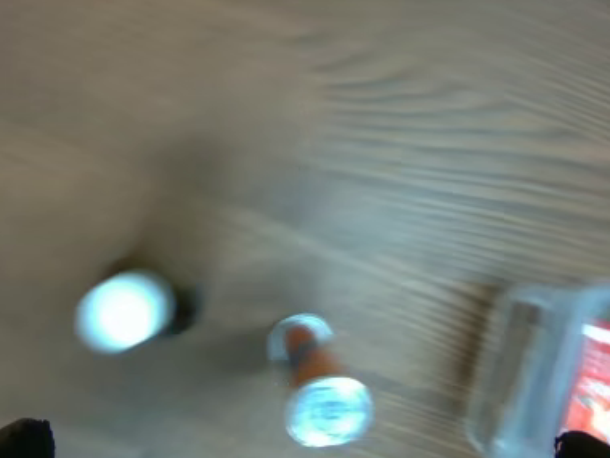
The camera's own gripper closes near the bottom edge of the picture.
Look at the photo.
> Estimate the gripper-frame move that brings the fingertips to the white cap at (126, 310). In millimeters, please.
71 millimeters left, 38 millimeters down, 112 millimeters forward
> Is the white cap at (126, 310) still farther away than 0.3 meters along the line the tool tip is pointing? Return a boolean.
false
